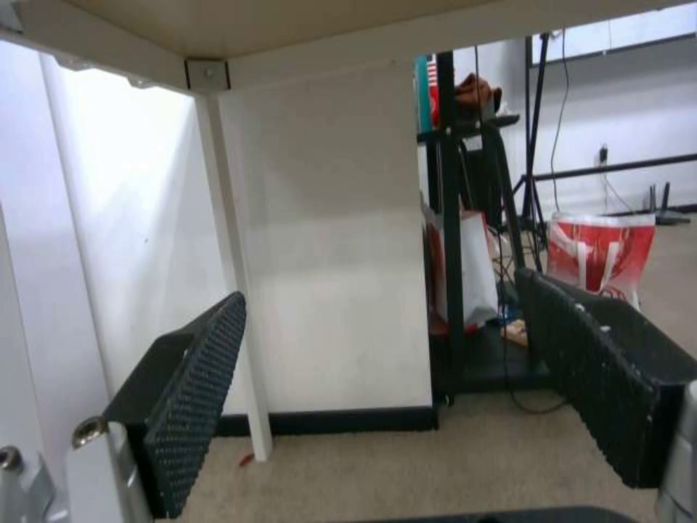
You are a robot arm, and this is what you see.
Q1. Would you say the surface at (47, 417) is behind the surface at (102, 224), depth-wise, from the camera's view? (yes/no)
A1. no

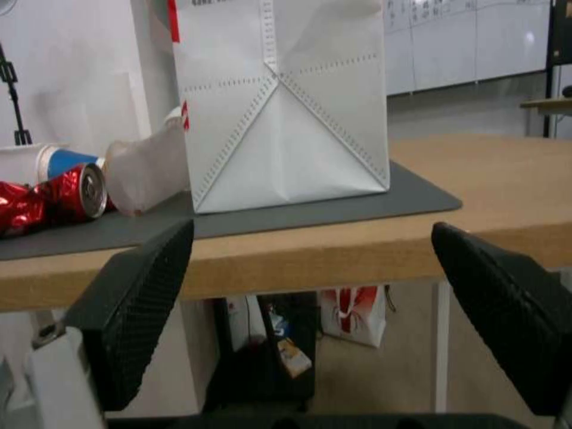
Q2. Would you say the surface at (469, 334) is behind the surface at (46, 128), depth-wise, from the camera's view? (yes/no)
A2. yes

